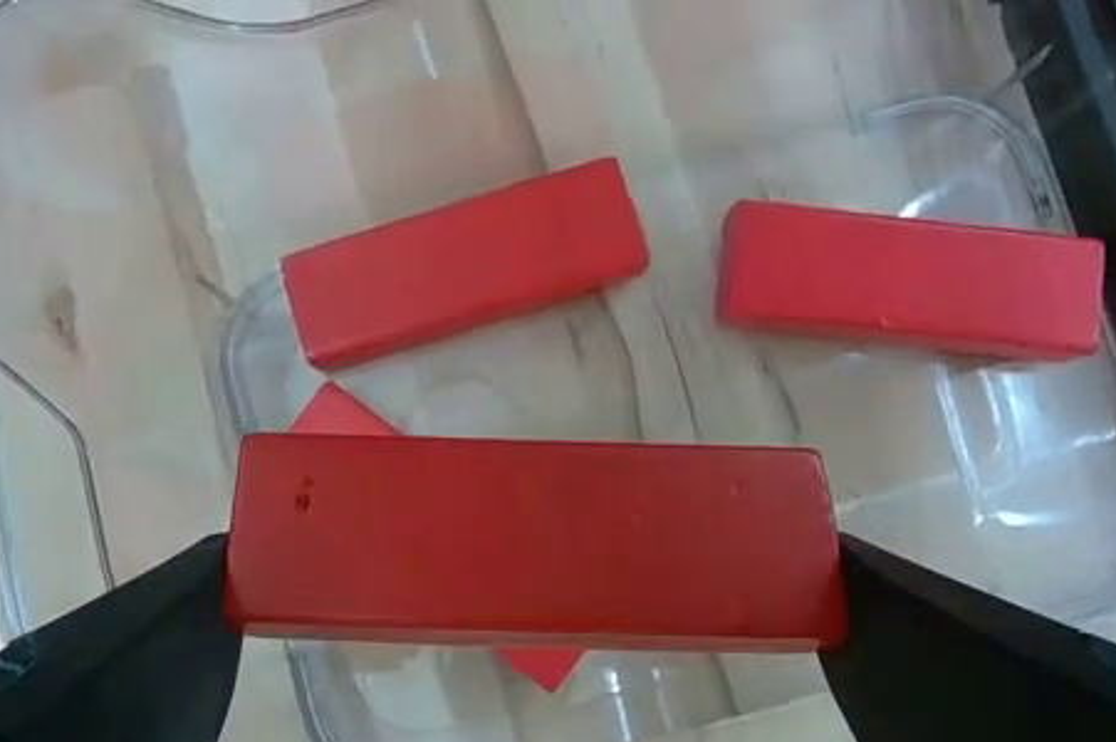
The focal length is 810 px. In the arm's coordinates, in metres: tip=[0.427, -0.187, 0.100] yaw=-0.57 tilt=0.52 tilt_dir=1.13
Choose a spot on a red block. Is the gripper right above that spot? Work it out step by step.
Red block: at (533, 542)
Spot straight below the gripper: (546, 575)
Error right in the picture ≈ -0.001 m
Error up in the picture ≈ 0.004 m
Picture right, in the arm's axes = (cos(yaw), sin(yaw)) = (cos(-0.57), sin(-0.57)) = (0.842, -0.540)
Picture up, in the arm's axes = (-sin(yaw), cos(yaw)) = (0.540, 0.842)
Move = error right · picture right + error up · picture up = -0.001 · (0.842, -0.540) + 0.004 · (0.540, 0.842) = (0.001, 0.004) m
Goal = tip + move = (0.427, -0.187) + (0.001, 0.004) = (0.428, -0.183) m
Distance to move = √(0.001² + 0.004²) = 0.004 m
Lined up (within 0.02 m)? 0.004 < 0.02, so yes
